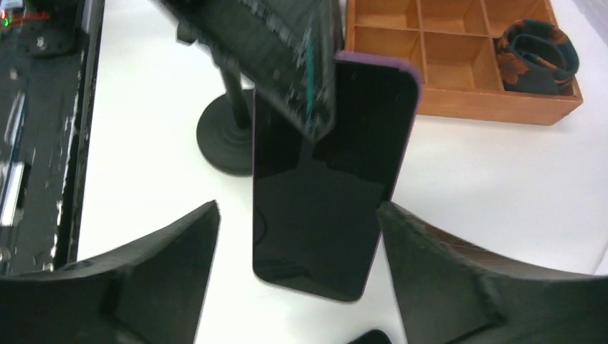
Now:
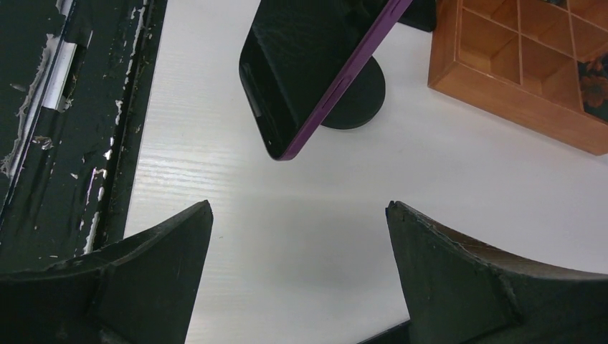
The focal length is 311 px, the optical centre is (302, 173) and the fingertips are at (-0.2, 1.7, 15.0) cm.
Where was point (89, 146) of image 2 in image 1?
[38, 248]
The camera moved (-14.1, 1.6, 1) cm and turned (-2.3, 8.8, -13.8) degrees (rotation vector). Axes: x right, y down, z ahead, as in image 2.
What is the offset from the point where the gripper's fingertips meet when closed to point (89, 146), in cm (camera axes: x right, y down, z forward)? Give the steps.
Match in image 1: (38, 248)
Lens distortion: small
With the camera's turn undone = (38, 248) rotated by (2.3, -8.8, 13.8) degrees = (-67, 165)
Parallax in x = -67 - 89 = -156 px
Pixels from centre = -67 - 302 = -369 px
Depth = (focal length * move right - pixels from centre * move ahead) / parallax = (311 * (-14.1) - (-369) * 1) / (-156) = (-4385.1 - (-369)) / (-156) = -4016.1 / (-156) = 25.7 cm
Right of the camera = (x - centre x) * depth / focal length = (89 - 302) * 25.7 / 311 = -17.6 cm
Down from the camera = (y - centre y) * depth / focal length = (146 - 173) * 25.7 / 311 = -2.2 cm
Offset = (right, down, depth) - fingertips = (-17.6, -2.2, 25.7) - (-0.2, 1.7, 15.0) = (-17.4, -3.9, 10.7) cm
Between the fingers? no
